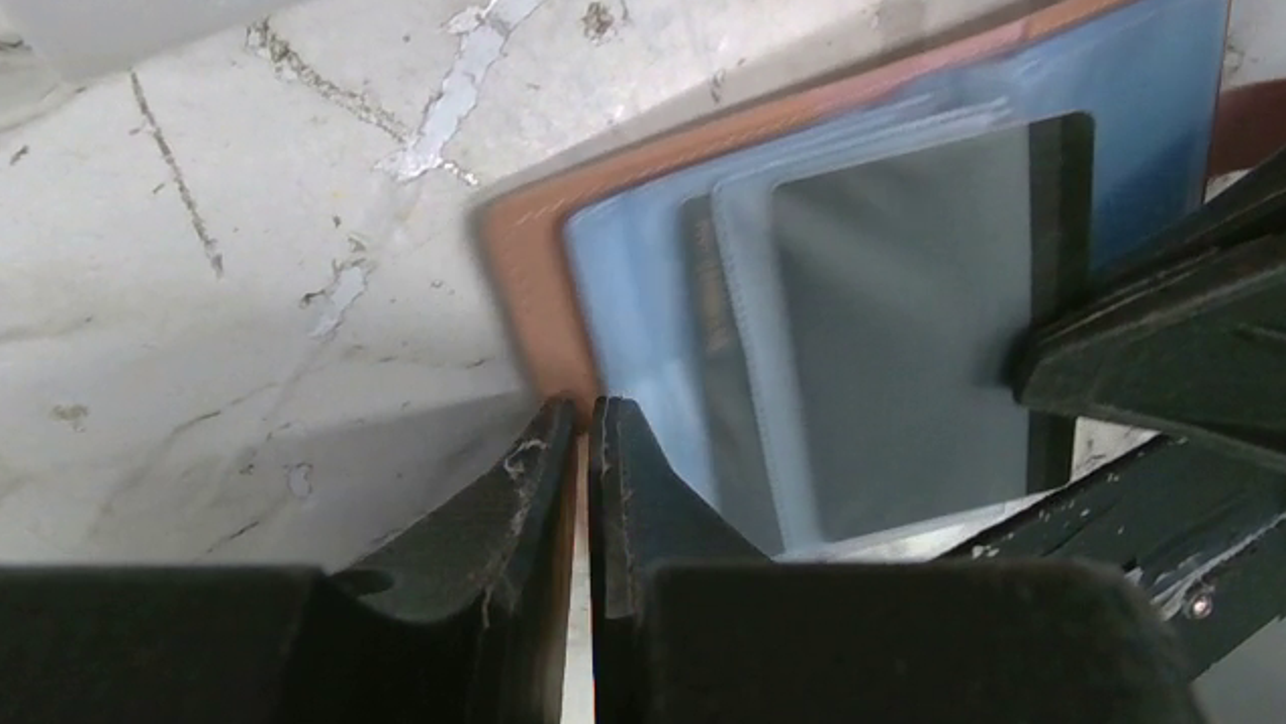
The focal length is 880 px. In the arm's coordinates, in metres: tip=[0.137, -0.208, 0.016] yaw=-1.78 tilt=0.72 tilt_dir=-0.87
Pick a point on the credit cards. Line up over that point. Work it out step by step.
Credit cards: pixel (900, 314)
Where the gripper would land: (570, 398)
Error right in the picture ≈ 0.055 m
Error up in the picture ≈ 0.014 m
Picture right, in the arm's axes = (cos(yaw), sin(yaw)) = (cos(-1.78), sin(-1.78)) = (-0.208, -0.978)
Picture up, in the arm's axes = (-sin(yaw), cos(yaw)) = (0.978, -0.208)
Move = error right × picture right + error up × picture up = 0.055 × (-0.208, -0.978) + 0.014 × (0.978, -0.208) = (0.002, -0.057) m
New position = tip + move = (0.137, -0.208) + (0.002, -0.057) = (0.139, -0.265) m
Distance to move = √(0.002² + (-0.057)²) = 0.057 m
Lined up already (within 0.02 m)? 0.057 ≥ 0.02, so no
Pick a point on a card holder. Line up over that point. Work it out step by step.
Card holder: pixel (526, 265)
Where the gripper would land: (570, 398)
Error right in the picture ≈ -0.009 m
Error up in the picture ≈ 0.027 m
Picture right, in the arm's axes = (cos(yaw), sin(yaw)) = (cos(-1.78), sin(-1.78)) = (-0.208, -0.978)
Picture up, in the arm's axes = (-sin(yaw), cos(yaw)) = (0.978, -0.208)
Move = error right × picture right + error up × picture up = -0.009 × (-0.208, -0.978) + 0.027 × (0.978, -0.208) = (0.028, 0.003) m
New position = tip + move = (0.137, -0.208) + (0.028, 0.003) = (0.165, -0.205) m
Distance to move = √(0.028² + 0.003²) = 0.028 m
Lined up already (within 0.02 m)? 0.028 ≥ 0.02, so no
